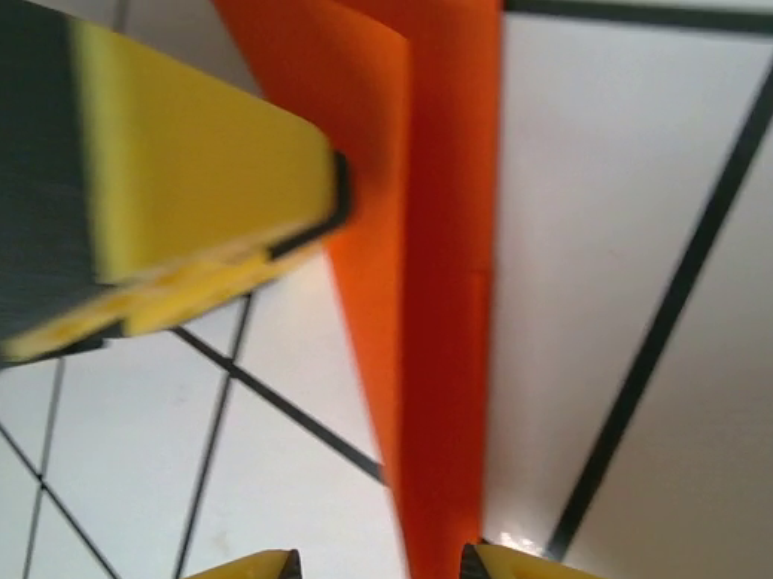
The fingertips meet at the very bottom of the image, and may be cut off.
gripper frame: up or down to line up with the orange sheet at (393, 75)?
up

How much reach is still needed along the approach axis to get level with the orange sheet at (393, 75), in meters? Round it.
0.07

